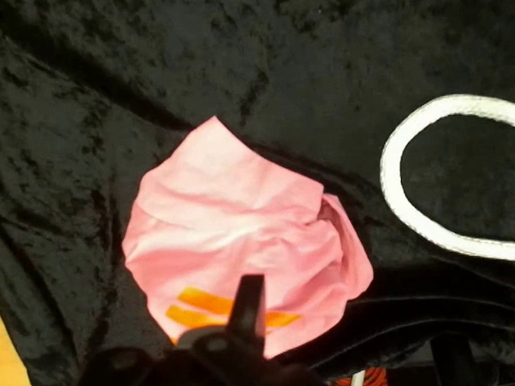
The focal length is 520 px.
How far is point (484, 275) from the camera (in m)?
0.389
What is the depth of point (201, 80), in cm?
37.0
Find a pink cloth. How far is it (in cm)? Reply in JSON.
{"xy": [235, 225], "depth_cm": 34.3}
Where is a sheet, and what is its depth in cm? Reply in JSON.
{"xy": [277, 56], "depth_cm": 36.0}
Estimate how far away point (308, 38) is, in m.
0.354
